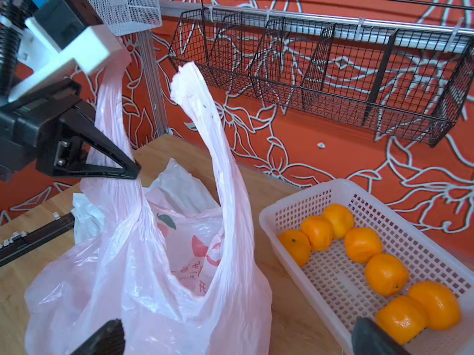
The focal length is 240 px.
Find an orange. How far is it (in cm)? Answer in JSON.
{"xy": [431, 293], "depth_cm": 41.5}
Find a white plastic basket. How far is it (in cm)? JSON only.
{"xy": [330, 280], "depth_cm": 50.5}
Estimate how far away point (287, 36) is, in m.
0.547
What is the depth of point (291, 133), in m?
0.684
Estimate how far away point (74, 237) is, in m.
0.583
